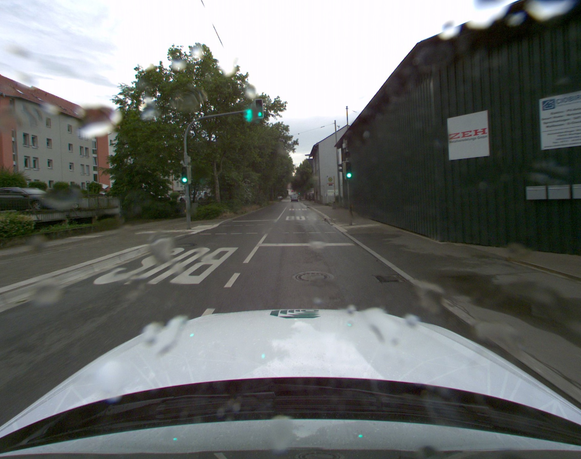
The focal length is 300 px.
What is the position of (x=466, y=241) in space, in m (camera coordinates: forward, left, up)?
(8.58, -5.02, -0.32)

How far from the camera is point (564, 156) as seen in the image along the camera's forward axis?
6694 mm

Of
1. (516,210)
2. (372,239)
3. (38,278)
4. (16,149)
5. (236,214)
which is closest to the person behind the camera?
(38,278)

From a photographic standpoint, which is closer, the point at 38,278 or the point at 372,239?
the point at 38,278

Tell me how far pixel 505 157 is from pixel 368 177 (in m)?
9.34

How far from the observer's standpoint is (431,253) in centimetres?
756

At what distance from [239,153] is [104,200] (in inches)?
494

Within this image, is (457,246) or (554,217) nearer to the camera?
(554,217)

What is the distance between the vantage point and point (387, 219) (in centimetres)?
1397

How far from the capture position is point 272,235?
12286mm

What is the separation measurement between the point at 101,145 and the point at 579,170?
5589 cm

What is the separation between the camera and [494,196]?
25.6 feet

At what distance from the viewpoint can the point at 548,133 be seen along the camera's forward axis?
684 cm

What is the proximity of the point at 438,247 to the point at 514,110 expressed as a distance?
155 inches

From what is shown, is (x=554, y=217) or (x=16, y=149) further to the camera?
(x=16, y=149)

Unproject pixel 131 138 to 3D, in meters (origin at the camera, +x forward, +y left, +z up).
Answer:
(23.72, 13.11, 7.39)

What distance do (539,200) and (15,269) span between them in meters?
12.3

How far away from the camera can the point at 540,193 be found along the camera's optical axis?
23.0ft

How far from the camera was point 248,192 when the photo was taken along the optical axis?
33.1 meters

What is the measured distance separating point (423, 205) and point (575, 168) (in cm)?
393

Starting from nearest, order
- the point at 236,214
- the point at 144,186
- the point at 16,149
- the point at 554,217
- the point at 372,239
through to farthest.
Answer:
the point at 554,217 → the point at 372,239 → the point at 236,214 → the point at 144,186 → the point at 16,149

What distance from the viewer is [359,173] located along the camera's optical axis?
19026 mm

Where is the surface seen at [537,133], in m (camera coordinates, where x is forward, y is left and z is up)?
(6.99, -6.00, 2.30)
